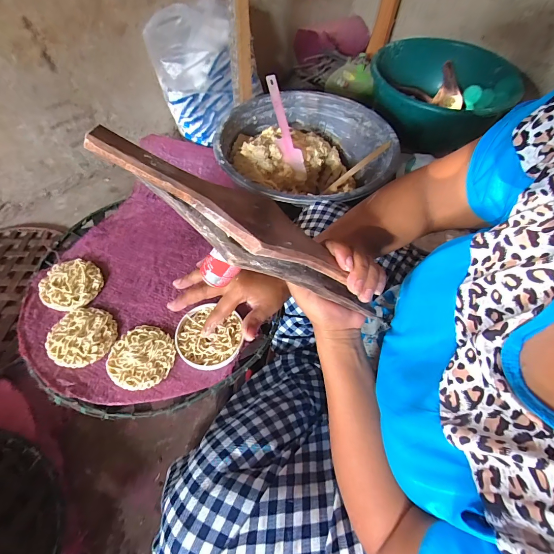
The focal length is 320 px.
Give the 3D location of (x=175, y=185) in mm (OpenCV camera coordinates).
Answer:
(-77, -69, 242)

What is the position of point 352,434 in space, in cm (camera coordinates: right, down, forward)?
(7.4, 15.4, 31.4)

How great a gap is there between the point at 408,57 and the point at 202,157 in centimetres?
74.6

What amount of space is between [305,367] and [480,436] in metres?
0.33

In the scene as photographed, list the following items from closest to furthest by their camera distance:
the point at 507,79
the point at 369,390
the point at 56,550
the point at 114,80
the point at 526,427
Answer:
the point at 526,427 → the point at 369,390 → the point at 56,550 → the point at 114,80 → the point at 507,79

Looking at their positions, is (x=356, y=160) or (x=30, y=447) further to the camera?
(x=356, y=160)

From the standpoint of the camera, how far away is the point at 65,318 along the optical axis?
42.2cm

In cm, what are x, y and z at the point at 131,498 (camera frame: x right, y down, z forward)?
(-22.4, 34.2, 49.3)

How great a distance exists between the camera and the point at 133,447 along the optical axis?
52.9cm

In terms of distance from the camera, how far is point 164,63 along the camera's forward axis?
2.500 feet

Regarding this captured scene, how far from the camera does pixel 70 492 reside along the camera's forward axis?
19.08 inches

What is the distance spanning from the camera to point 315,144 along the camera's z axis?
811 mm

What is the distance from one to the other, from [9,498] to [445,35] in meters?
1.53

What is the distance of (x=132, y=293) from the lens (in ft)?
1.50

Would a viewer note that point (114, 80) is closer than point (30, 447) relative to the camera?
No

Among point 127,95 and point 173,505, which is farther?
point 127,95

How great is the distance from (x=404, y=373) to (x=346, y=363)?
5.5 centimetres

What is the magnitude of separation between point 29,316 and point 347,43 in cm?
133.8

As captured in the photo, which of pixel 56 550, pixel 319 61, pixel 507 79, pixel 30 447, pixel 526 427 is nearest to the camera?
pixel 526 427

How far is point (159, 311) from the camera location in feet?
1.45

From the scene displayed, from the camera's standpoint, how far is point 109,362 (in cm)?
39.1

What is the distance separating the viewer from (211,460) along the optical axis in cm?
37.4

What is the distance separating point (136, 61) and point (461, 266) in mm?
892
